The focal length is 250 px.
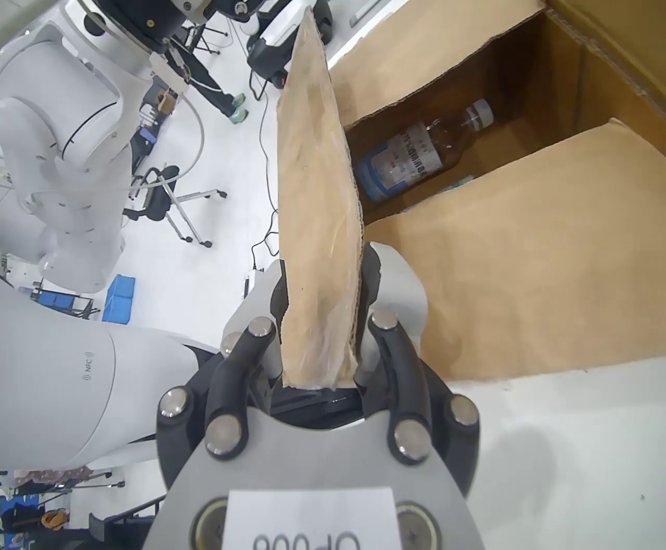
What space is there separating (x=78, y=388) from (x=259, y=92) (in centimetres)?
265.4

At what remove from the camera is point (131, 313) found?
2.90 metres

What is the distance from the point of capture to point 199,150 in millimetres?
2786

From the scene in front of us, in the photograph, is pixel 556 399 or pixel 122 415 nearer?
pixel 556 399

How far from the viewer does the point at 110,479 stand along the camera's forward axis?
2043mm

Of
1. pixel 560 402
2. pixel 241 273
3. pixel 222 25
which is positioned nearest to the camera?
pixel 560 402

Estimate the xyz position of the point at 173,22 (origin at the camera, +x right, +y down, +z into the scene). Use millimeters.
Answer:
(-120, -194, 184)

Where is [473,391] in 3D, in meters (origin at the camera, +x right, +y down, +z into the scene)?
(0.145, 0.123, 0.233)

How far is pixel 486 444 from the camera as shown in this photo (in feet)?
0.71

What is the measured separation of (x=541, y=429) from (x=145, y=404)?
509 millimetres

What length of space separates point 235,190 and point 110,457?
6.393ft

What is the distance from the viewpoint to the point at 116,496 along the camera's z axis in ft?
6.36

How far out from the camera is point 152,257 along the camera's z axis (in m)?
2.88

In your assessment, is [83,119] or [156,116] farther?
[156,116]

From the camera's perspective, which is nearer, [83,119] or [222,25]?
[83,119]

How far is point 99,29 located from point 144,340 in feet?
1.38

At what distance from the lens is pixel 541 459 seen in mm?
187

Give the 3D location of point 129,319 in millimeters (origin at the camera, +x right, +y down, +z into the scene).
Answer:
(-2317, 648, 2901)

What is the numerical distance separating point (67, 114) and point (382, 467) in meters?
0.31

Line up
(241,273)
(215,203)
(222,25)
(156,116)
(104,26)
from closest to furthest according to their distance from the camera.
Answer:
(104,26) < (241,273) < (215,203) < (222,25) < (156,116)

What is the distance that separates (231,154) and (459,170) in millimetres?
2408

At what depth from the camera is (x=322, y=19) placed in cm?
163.8

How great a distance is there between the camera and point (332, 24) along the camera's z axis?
179.7 cm
